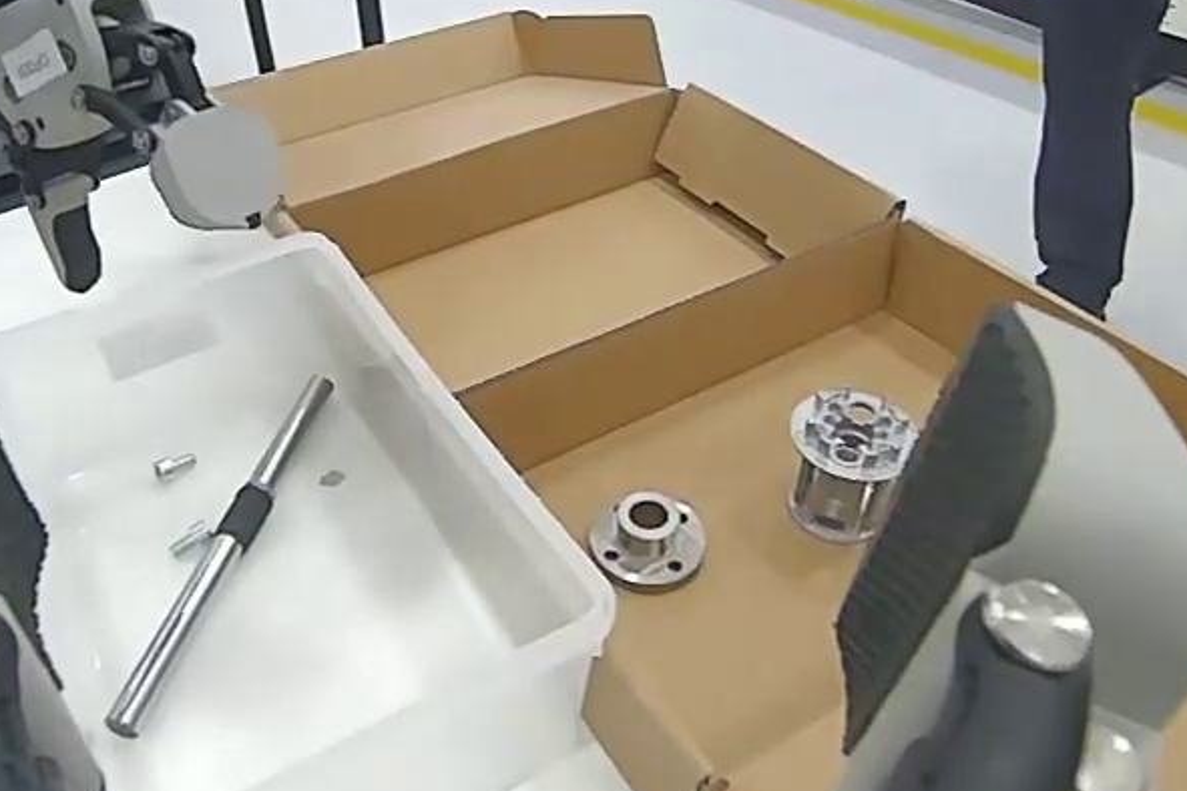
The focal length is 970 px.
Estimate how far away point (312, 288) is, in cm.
54.3
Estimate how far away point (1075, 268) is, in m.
1.259
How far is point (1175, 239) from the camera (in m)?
1.589
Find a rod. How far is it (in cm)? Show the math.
Location: (244, 520)
Opposite edges: (116, 733), (328, 377)
Apparent size = √((328 - 116)² + (733 - 377)²) = 414 px
True size ≈ 20.6 cm
Depth = focal length · true size / apparent size = 970 · 20.6 / 414 = 48.3 cm
